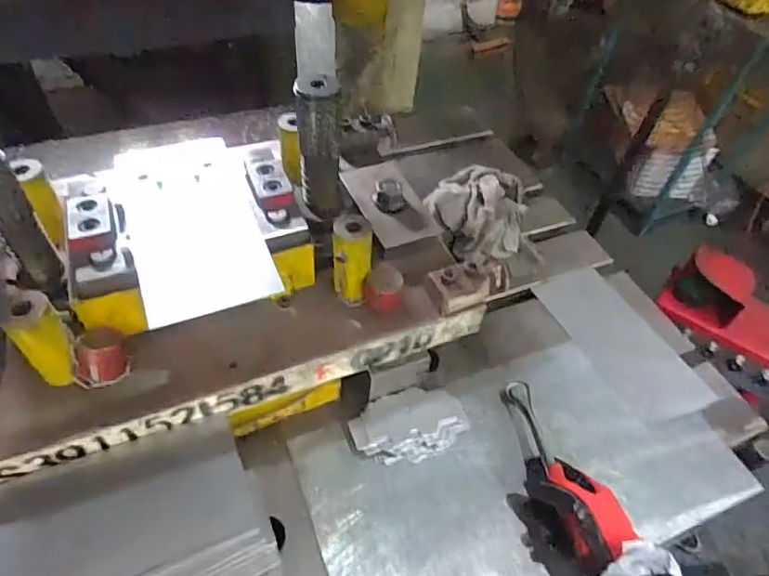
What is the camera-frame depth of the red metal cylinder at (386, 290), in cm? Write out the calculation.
Edge pixels: (383, 260), (383, 313)
True span across the line of sight ≈ 5.7 cm
Span in the image = 313 − 260 = 53 px
Focal length ≈ 530 px
Distance = focal length × true span / span in the image = 530 × 5.7 / 53 = 57.0 cm
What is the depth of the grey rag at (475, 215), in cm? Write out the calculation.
Edge pixels: (423, 206), (527, 206)
True span across the line of sight ≈ 16.7 cm
Span in the image = 527 − 423 = 104 px
Distance = focal length × true span / span in the image = 530 × 16.7 / 104 = 85.1 cm
